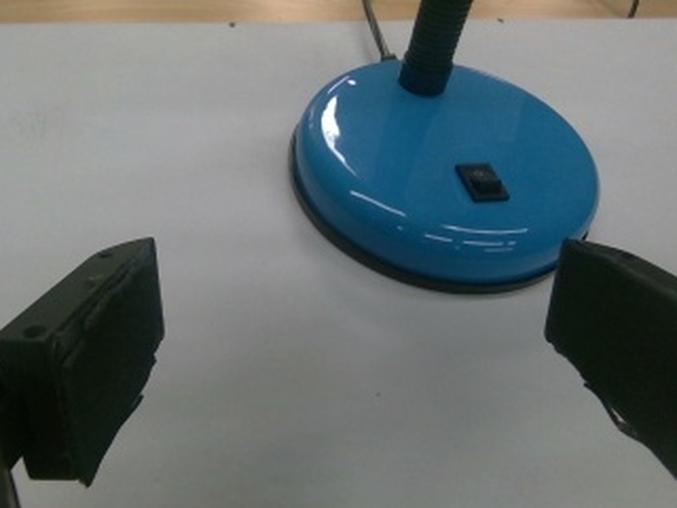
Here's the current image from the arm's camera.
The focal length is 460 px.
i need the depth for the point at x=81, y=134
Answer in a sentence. I'd say 215 millimeters.
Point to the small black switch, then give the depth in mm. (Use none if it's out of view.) x=481, y=180, 189 millimeters
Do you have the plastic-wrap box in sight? No.
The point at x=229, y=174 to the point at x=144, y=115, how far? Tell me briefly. approx 64 millimeters
